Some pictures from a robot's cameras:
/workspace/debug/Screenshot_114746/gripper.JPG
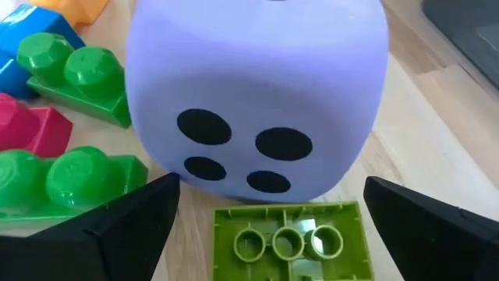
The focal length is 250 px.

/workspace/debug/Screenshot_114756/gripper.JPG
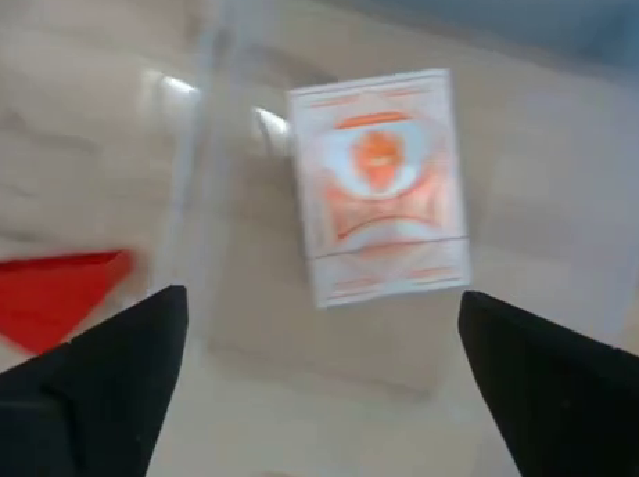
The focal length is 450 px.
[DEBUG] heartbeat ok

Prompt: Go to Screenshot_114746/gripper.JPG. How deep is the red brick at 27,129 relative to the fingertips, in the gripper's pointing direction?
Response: 2.8 cm.

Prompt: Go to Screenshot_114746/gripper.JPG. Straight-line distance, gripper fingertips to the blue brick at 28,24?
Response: 17.8 cm.

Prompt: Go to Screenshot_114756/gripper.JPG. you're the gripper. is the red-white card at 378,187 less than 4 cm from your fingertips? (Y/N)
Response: N.

